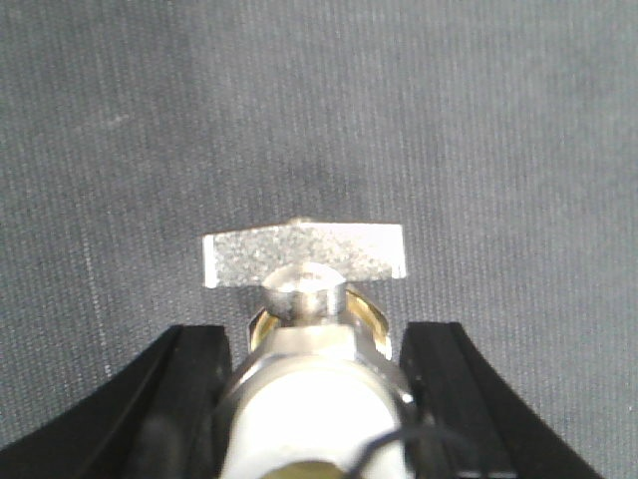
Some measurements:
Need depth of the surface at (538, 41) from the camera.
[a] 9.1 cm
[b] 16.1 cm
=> b
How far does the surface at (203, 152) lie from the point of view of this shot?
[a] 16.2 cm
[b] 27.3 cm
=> a
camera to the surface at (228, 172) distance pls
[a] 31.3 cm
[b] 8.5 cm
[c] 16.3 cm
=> c
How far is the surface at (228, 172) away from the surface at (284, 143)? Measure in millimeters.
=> 21 mm
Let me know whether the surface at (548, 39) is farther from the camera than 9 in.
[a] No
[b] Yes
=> a
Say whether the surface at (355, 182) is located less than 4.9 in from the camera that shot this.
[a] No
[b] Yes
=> a
